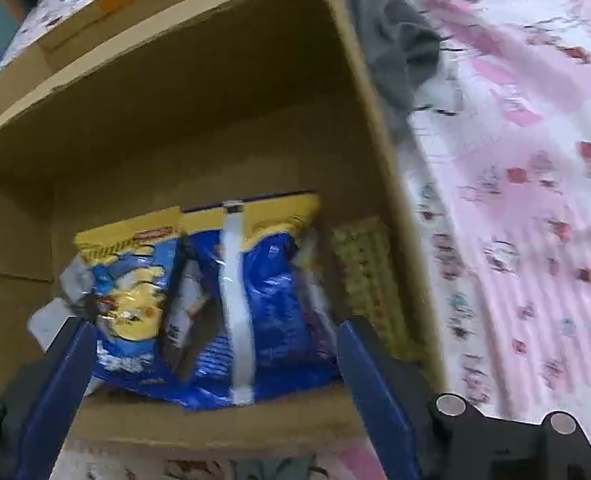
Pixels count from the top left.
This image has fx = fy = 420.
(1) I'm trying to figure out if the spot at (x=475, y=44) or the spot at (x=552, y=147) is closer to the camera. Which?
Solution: the spot at (x=552, y=147)
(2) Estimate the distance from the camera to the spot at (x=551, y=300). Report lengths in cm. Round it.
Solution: about 20 centimetres
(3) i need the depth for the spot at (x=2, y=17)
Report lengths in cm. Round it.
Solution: about 59 centimetres
